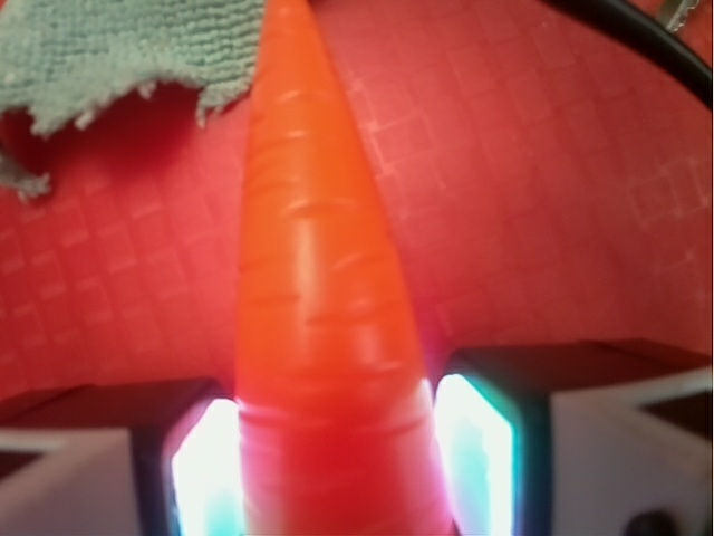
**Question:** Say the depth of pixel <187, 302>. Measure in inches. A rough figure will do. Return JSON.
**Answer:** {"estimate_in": 3}

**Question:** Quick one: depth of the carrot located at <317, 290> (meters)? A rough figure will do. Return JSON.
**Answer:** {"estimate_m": 0.05}

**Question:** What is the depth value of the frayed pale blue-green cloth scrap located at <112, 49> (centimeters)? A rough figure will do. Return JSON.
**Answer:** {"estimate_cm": 6}

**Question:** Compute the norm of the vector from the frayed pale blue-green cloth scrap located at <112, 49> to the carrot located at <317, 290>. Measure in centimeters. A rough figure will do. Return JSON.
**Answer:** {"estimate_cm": 5}

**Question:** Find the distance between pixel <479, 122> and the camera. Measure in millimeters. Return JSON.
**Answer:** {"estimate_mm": 65}

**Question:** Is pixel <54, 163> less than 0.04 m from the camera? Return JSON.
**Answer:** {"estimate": false}

